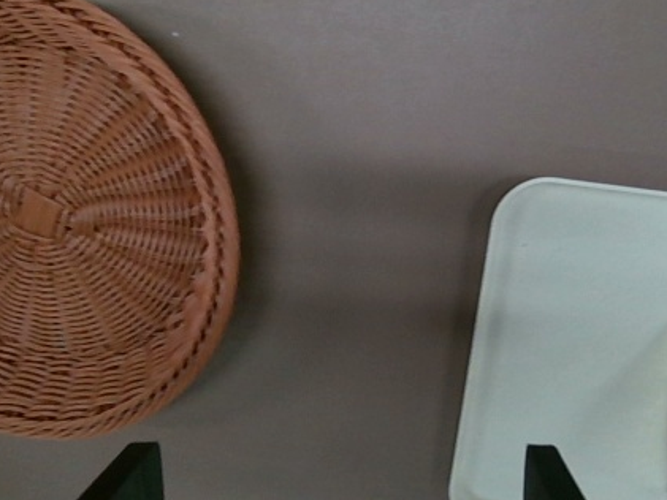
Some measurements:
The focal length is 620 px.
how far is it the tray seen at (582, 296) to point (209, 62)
28.5 centimeters
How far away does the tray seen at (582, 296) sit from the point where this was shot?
39.5 centimeters
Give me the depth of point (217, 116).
40.6 centimeters
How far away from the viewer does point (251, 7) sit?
38.4 centimeters
